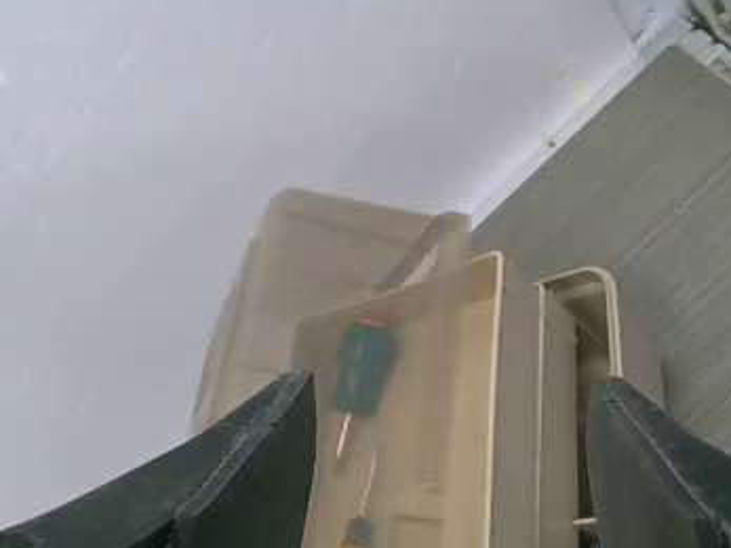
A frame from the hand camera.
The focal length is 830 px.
Given the surface at 550,57 and the surface at 125,66, return the one farther from the camera. the surface at 550,57
Depth comparison between the surface at 485,85 and the surface at 546,475: which is farther? the surface at 485,85
Roughly how far is the surface at 546,475 from the surface at 125,66 in the actual scene? 16.7 inches
Please identify which of the surface at 502,205 and the surface at 538,287 is nearest the camera. the surface at 538,287
